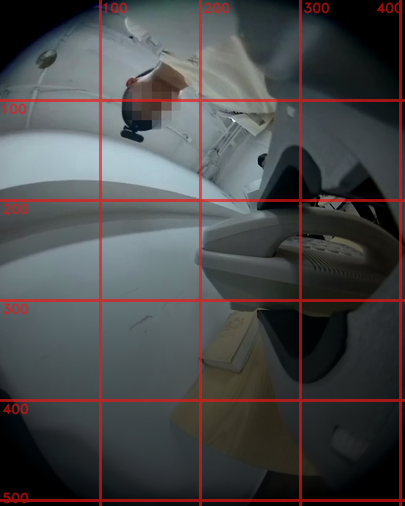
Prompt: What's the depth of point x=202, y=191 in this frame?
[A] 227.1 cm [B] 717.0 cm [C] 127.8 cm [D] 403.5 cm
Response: C

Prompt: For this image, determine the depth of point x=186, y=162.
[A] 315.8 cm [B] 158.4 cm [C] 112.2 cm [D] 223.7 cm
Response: D

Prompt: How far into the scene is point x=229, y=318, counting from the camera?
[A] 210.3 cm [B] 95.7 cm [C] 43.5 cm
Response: C

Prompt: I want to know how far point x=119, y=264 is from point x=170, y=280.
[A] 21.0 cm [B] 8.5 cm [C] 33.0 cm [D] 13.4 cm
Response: A

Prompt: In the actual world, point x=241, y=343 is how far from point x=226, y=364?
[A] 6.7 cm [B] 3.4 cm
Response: A

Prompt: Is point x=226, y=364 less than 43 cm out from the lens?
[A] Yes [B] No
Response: A

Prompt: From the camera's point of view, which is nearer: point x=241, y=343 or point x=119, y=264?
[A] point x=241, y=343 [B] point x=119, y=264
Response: A

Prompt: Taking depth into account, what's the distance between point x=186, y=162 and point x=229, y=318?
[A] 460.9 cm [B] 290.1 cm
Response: B

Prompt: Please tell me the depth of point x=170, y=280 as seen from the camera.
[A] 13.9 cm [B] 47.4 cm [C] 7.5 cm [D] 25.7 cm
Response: B

